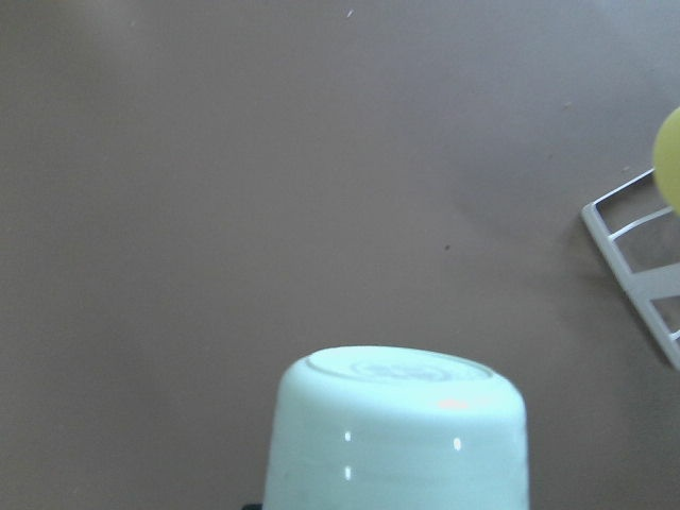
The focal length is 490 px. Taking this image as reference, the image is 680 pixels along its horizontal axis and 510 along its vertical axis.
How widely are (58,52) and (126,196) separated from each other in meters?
0.13

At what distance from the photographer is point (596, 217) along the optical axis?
0.35 metres

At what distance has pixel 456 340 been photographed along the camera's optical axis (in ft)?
1.12

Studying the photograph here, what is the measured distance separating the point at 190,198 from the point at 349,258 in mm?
122

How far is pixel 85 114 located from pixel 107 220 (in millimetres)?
83

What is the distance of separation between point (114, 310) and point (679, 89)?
17.70 inches

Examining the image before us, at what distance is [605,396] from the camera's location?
0.34m

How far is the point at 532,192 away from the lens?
36.2cm

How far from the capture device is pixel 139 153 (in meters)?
0.36

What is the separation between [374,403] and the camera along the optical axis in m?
0.08

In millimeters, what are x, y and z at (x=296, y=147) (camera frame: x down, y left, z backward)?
(-81, 32, -363)

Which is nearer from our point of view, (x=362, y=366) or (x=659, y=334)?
(x=362, y=366)

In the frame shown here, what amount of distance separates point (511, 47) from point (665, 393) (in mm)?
275

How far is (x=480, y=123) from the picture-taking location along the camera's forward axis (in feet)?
1.21

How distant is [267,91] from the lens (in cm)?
36.9

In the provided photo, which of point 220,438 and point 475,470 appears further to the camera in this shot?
point 220,438

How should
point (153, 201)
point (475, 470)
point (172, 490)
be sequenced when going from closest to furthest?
point (475, 470)
point (172, 490)
point (153, 201)

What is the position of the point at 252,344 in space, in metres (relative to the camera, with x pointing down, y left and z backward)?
(0.060, 0.060, -0.339)

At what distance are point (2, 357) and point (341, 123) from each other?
0.29 m

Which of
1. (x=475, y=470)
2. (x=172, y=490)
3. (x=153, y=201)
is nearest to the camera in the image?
(x=475, y=470)

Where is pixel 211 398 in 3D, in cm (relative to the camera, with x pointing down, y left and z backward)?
(9.5, 8.6, -33.2)

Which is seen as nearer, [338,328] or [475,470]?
[475,470]

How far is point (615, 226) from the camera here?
36.0 centimetres
